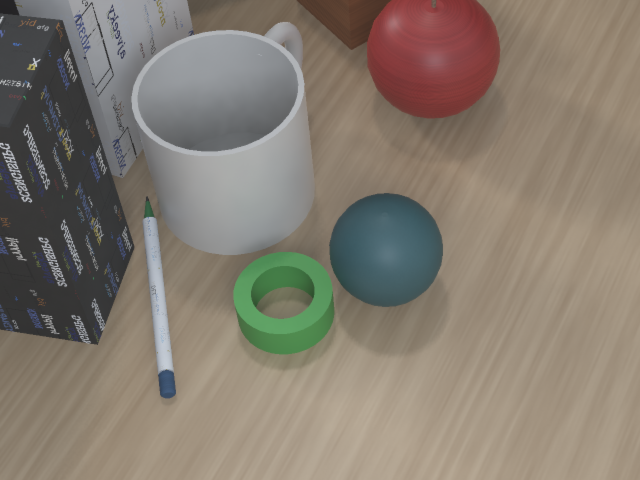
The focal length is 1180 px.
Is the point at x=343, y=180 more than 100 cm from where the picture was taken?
no
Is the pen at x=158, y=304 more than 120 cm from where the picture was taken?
no
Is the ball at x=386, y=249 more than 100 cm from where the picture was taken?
no
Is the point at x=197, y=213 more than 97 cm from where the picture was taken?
no
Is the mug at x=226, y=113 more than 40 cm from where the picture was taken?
yes
